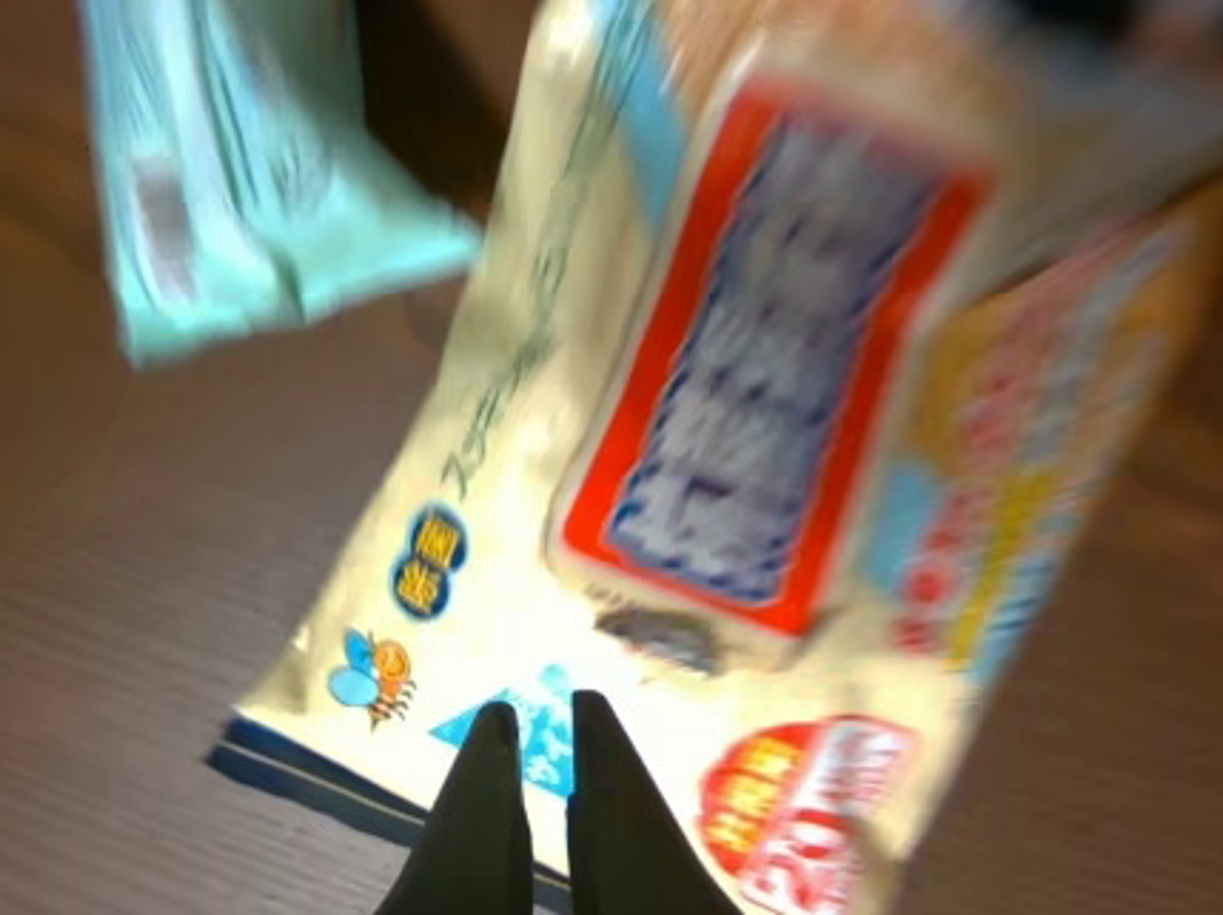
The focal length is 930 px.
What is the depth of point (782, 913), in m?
0.19
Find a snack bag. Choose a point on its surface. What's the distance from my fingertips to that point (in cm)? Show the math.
Where the fingertips would meet: pixel (516, 777), depth ~ 9.5 cm
Snack bag: pixel (828, 314), depth ~ 16.8 cm
Forward = object depth - fingertip depth = 16.8 - 9.5 = 7.3 cm
Right of the fingertips ~ 5.7 cm
Down from the fingertips ~ -5.7 cm
Distance = sqrt(forward**2 + right**2 + down**2) = sqrt(7.3**2 + 5.7**2 + (-5.7)**2) = 10.9 cm
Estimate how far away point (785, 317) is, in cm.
16.9
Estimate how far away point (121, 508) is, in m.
0.21
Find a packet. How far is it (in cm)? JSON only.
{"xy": [272, 218], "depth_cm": 16.1}
